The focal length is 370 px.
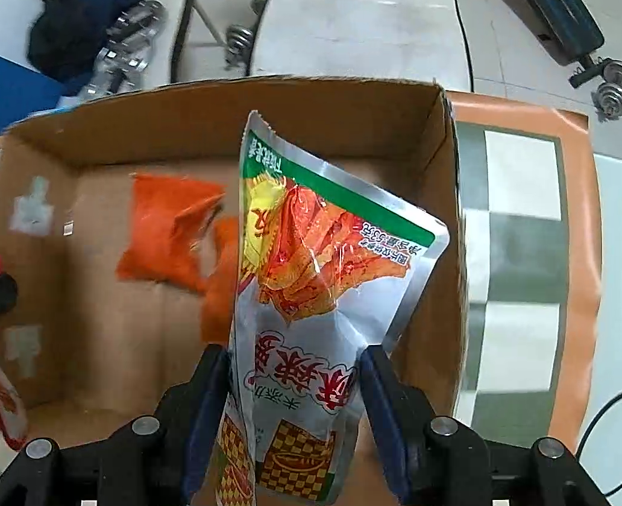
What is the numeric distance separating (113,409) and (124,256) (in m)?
0.145

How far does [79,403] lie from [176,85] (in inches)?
11.74

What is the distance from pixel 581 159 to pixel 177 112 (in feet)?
1.140

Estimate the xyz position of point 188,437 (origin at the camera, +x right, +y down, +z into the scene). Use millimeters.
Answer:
(-27, 42, 73)

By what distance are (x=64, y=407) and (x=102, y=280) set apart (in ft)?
0.427

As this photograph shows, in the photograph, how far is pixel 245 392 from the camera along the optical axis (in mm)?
109

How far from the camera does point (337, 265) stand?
116 millimetres

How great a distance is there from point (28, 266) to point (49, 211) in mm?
56

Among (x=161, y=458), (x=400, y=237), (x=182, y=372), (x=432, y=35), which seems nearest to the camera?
(x=161, y=458)

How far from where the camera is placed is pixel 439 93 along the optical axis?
0.184 meters

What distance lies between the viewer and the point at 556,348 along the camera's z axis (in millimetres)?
264

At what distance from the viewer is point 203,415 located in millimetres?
83

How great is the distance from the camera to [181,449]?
0.069 meters

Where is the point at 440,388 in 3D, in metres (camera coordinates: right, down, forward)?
(0.069, 0.070, 0.179)

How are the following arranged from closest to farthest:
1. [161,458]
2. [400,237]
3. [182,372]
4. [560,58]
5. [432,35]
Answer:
[161,458], [400,237], [182,372], [432,35], [560,58]

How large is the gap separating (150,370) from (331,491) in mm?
214

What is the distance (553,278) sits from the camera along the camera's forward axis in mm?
270

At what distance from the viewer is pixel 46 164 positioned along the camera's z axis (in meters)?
0.269

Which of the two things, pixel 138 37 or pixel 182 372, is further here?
pixel 138 37

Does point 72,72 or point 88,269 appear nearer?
point 88,269

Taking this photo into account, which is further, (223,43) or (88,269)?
(223,43)

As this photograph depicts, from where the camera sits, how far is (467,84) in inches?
23.06

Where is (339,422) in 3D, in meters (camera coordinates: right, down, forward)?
(0.011, 0.061, 0.123)
